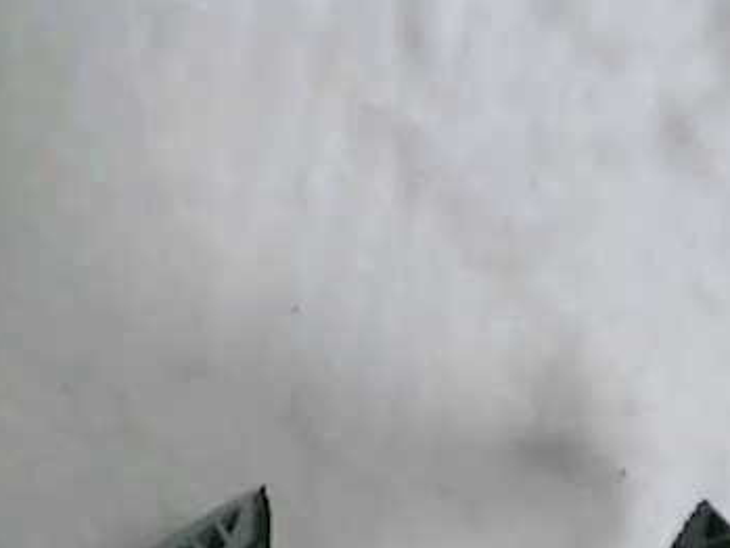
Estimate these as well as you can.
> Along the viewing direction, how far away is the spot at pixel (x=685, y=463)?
It's roughly 13.1 cm from the lens.
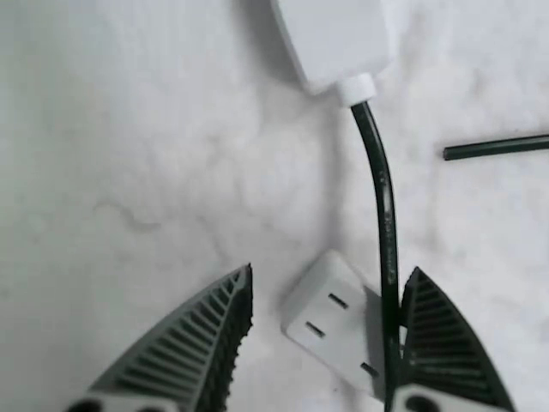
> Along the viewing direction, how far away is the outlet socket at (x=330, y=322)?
It's roughly 13.5 cm from the lens.
